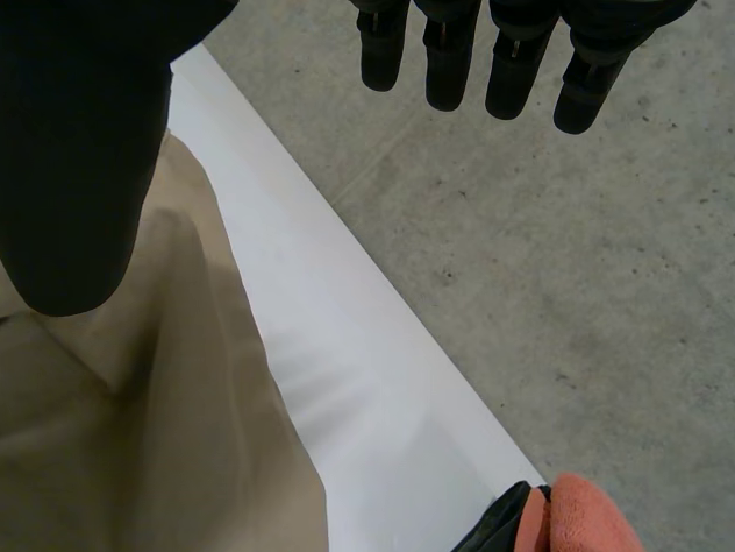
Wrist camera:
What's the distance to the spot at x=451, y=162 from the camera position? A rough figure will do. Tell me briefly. Estimated at 0.66 m.
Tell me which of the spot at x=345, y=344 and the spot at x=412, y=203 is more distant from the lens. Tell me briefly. The spot at x=412, y=203.
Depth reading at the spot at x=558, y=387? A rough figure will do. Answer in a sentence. That's 0.61 m.
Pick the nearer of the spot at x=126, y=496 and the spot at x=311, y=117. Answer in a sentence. Pretty sure it's the spot at x=126, y=496.
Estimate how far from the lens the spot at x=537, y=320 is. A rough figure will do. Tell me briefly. Depth: 0.62 m.
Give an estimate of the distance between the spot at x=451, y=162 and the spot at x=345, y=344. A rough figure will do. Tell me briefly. About 0.34 m.
